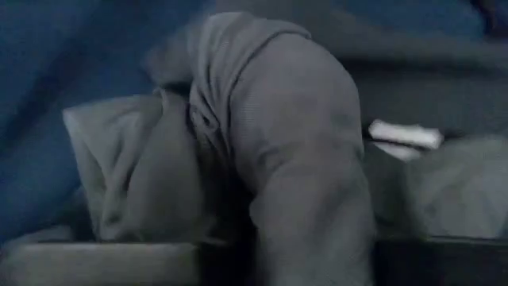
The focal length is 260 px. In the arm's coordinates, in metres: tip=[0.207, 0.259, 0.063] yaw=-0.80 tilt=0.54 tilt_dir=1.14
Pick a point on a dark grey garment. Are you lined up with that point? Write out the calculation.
Dark grey garment: at (294, 136)
Going straight down, the gripper lands at: (279, 189)
Gap right in the picture ≈ 0.009 m
Gap up in the picture ≈ 0.016 m
Picture right, in the arm's axes = (cos(yaw), sin(yaw)) = (cos(-0.80), sin(-0.80)) = (0.697, -0.717)
Picture up, in the arm's axes = (-sin(yaw), cos(yaw)) = (0.717, 0.697)
Move = gap right · picture right + gap up · picture up = 0.009 · (0.697, -0.717) + 0.016 · (0.717, 0.697) = (0.018, 0.005) m
New position = tip + move = (0.207, 0.259) + (0.018, 0.005) = (0.225, 0.264) m
Distance to move = √(0.018² + 0.005²) = 0.019 m
Lined up (within 0.02 m)? 0.019 < 0.02, so yes
